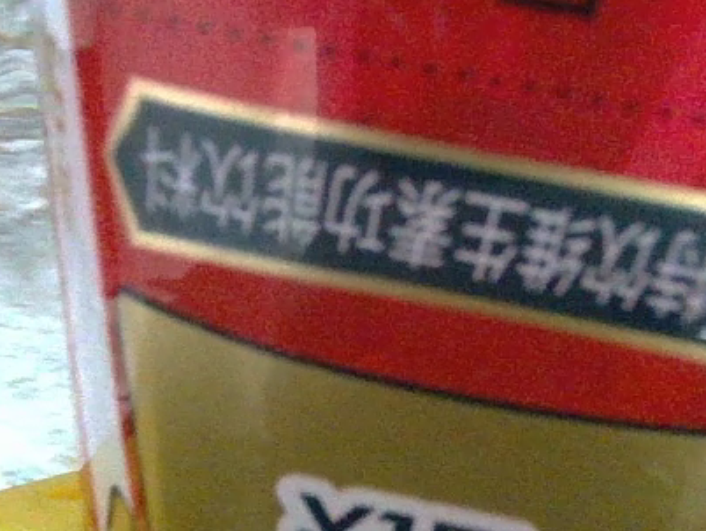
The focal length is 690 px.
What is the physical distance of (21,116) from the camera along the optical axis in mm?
108

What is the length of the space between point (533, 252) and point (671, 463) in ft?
0.060

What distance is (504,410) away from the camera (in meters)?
0.047

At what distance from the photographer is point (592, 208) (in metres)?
0.043

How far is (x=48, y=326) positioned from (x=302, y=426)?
0.088 m

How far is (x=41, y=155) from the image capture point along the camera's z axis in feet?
0.362

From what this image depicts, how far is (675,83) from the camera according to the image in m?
0.040

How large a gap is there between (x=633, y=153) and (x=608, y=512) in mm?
26

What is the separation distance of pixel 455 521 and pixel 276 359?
0.018m

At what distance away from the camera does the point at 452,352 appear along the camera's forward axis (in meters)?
0.047

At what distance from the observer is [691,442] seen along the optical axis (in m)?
0.047

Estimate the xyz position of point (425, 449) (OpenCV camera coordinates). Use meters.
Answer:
(0.005, 0.013, 0.049)

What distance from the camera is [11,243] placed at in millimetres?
117

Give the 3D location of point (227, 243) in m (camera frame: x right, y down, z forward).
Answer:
(-0.008, -0.002, 0.047)

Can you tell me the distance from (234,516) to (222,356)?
13mm

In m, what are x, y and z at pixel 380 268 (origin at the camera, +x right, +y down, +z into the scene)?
(0.002, 0.000, 0.046)

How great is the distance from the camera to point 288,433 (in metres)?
0.050
